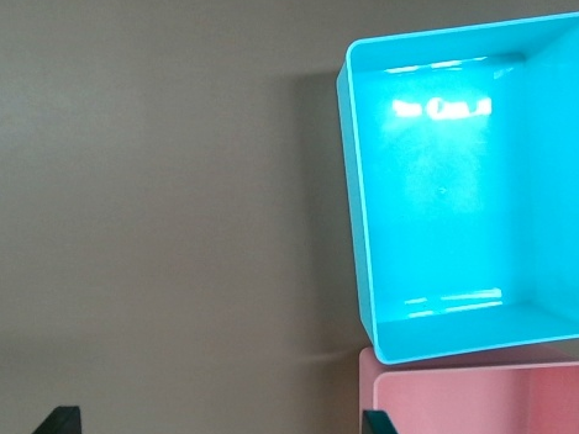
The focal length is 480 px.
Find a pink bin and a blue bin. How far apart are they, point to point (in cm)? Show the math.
Pink bin: pixel (503, 417), depth: about 59.6 cm
Blue bin: pixel (472, 122), depth: about 55.2 cm
Gap in the image plane: about 36.4 cm
Depth gap = 59.6 - 55.2 = 4.4 cm
Total distance = sqrt(gap in the image plane^2 + depth gap^2) = sqrt(36.4^2 + 4.4^2) = 36.7 cm
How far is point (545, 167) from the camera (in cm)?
53.3
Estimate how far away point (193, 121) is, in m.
0.542
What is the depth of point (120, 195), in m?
0.550
